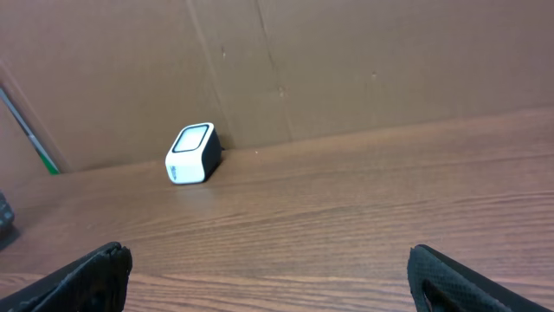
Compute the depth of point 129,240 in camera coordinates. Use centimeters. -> The depth is 46.3 centimeters.
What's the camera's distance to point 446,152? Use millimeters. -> The depth is 457 millimeters.
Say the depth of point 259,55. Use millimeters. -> That's 587 millimeters.
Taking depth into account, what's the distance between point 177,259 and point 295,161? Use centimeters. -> I get 28.2 centimeters.
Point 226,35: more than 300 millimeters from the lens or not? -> yes
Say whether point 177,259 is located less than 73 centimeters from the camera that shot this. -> yes
